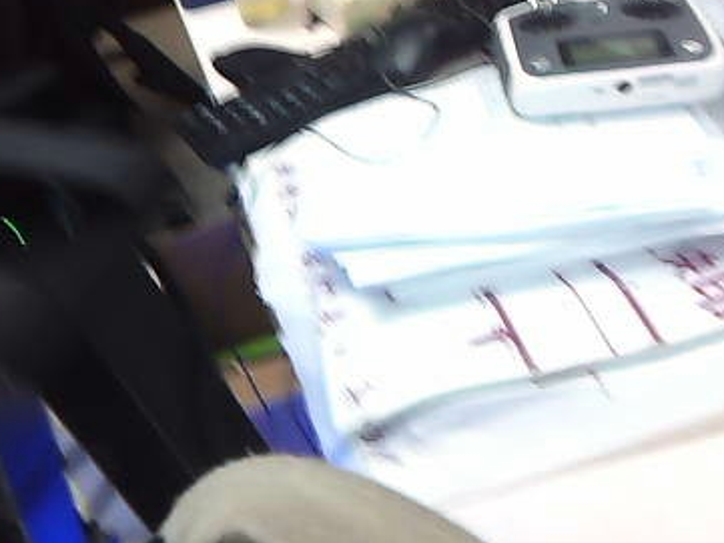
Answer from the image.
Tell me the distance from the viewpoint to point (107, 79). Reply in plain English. The range from the camera to point (107, 79) is 1597 millimeters.
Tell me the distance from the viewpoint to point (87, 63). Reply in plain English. The range from the camera to point (87, 63) is 1549 millimeters.
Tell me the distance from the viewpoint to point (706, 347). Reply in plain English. The range from the camera to point (706, 347) is 670 millimeters.
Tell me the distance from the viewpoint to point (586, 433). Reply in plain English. The range from the camera to point (586, 433) is 649 millimeters.
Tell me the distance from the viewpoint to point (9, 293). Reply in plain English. The range from the camera to point (9, 293) is 241 millimeters.
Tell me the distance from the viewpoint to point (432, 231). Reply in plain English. The range from the camera to point (432, 231) is 712 millimeters.
